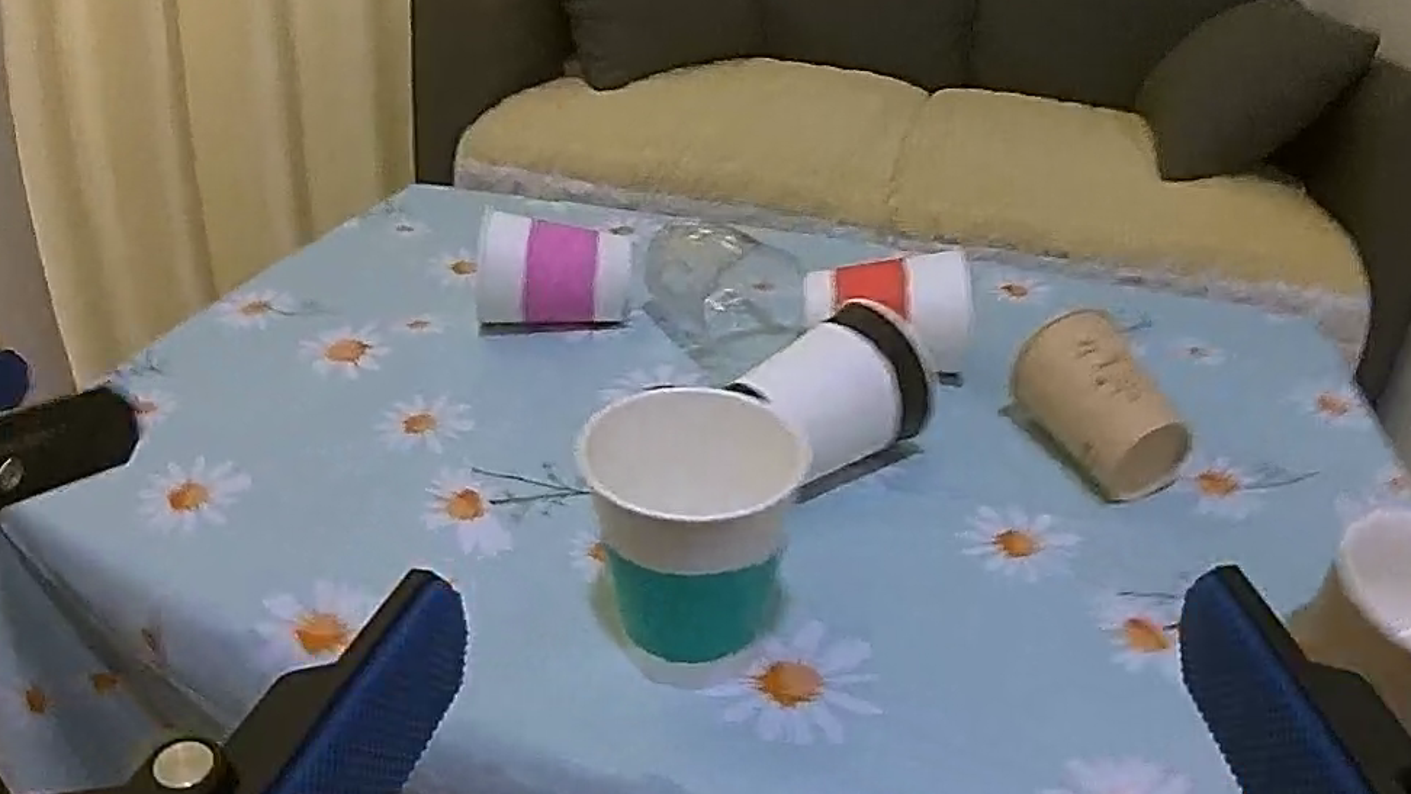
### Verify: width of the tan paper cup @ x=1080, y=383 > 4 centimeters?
yes

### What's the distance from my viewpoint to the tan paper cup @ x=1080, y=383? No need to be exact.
about 17 inches

